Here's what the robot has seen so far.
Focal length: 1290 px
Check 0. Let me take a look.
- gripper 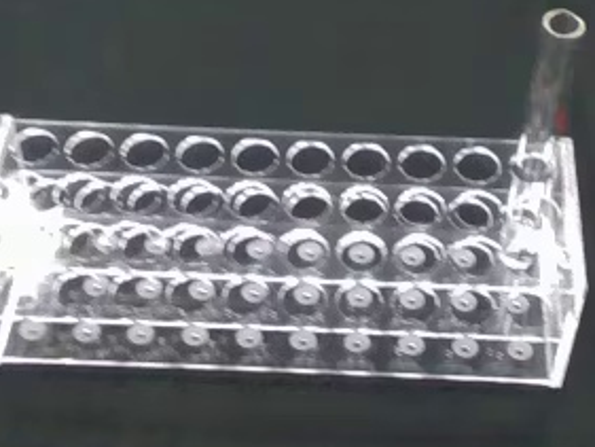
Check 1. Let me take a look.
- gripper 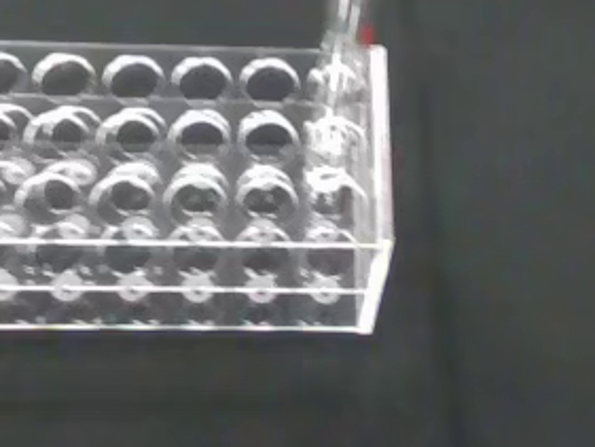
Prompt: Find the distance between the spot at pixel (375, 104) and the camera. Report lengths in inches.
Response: 17.6

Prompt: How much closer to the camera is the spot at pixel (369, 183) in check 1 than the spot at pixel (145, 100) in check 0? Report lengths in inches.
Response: 9.1

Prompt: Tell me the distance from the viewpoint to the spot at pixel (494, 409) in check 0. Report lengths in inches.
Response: 22.0

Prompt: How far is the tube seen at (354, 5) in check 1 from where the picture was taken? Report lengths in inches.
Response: 16.3

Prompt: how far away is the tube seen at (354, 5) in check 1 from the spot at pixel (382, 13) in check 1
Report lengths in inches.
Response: 6.0

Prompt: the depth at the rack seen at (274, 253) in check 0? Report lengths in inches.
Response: 22.6

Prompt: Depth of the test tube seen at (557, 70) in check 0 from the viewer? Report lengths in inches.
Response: 19.8

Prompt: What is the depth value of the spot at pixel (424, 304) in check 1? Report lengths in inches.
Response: 19.5

